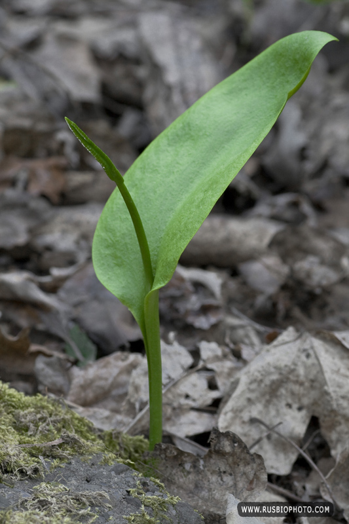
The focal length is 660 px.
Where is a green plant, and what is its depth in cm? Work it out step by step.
Location: (187, 185)
Opposite edges: (151, 447), (295, 34)
Apparent span = sqrt((295 - 151)^2 + (447 - 34)^2) = 437 px
Physical span ≈ 14.5 cm
Distance from the camera = focal length * physical span / apparent span = 660 * 14.5 / 437 = 21.9 cm
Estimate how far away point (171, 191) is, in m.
0.219
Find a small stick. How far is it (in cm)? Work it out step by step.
Location: (302, 454)
Opposite edges: (256, 417), (338, 506)
Apparent span = sqrt((338 - 256)^2 + (506 - 417)^2) = 121 px
Physical span ≈ 4.3 cm
Distance from the camera = focal length * physical span / apparent span = 660 * 4.3 / 121 = 23.5 cm
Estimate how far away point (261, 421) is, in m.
0.252
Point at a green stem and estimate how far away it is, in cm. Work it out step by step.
Location: (149, 299)
Opposite edges: (71, 120), (160, 440)
Apparent span = sqrt((160 - 71)^2 + (440 - 120)^2) = 332 px
Physical span ≈ 10.7 cm
Distance from the camera = focal length * physical span / apparent span = 660 * 10.7 / 332 = 21.3 cm
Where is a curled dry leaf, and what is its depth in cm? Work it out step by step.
Location: (212, 473)
Opposite edges: (158, 471), (266, 475)
Apparent span = sqrt((266 - 158)^2 + (475 - 471)^2) = 108 px
Physical span ≈ 3.5 cm
Distance from the camera = focal length * physical span / apparent span = 660 * 3.5 / 108 = 21.4 cm
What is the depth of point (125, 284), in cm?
21.8
